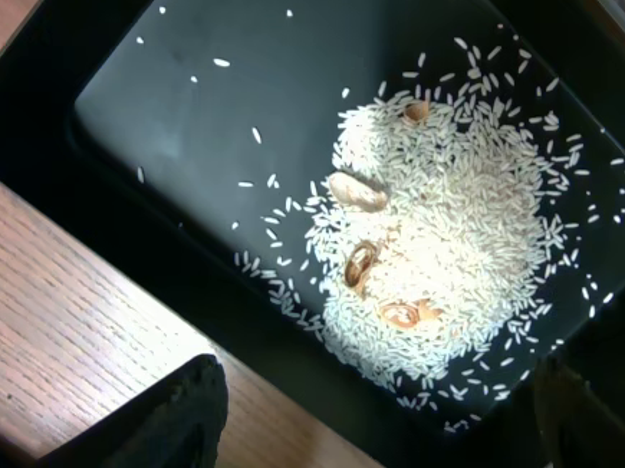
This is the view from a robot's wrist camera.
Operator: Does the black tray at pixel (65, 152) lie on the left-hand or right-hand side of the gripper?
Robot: Left
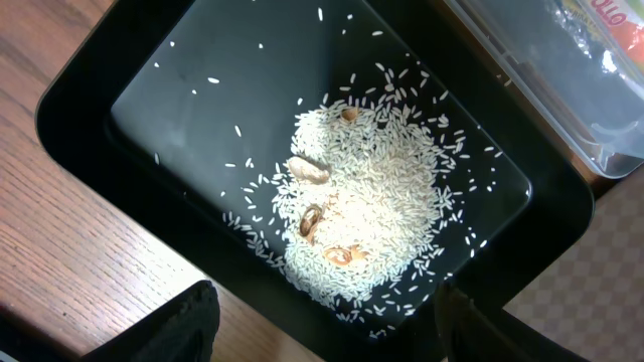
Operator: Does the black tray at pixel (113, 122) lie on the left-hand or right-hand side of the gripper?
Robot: Left
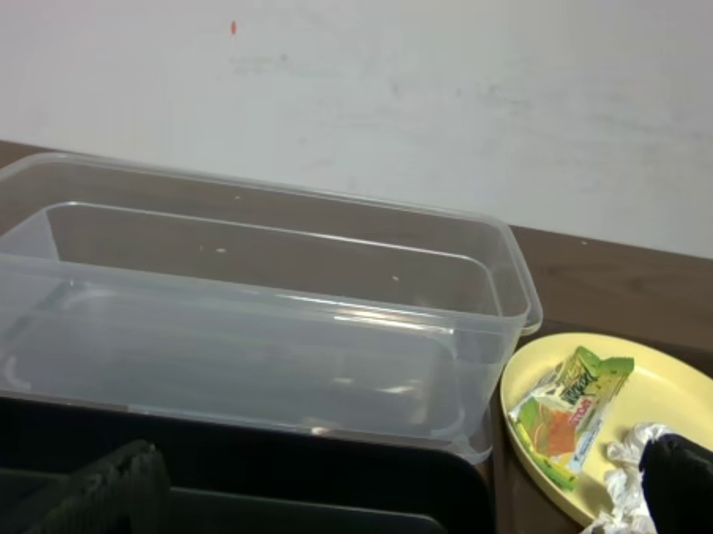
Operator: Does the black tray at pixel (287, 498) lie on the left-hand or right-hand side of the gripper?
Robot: Left
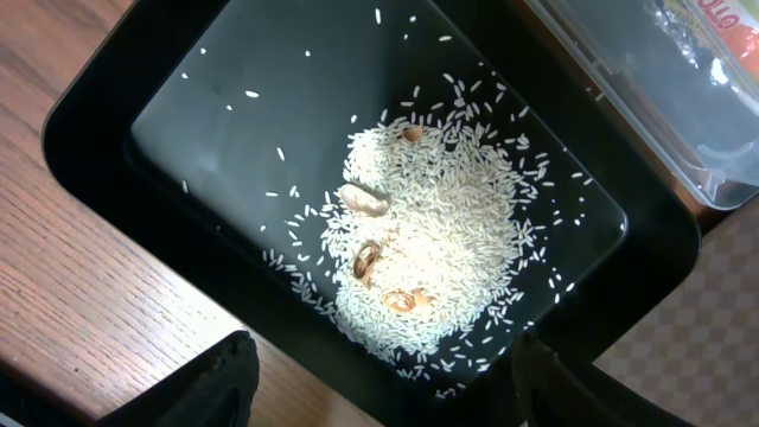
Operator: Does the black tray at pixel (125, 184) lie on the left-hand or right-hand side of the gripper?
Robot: Left
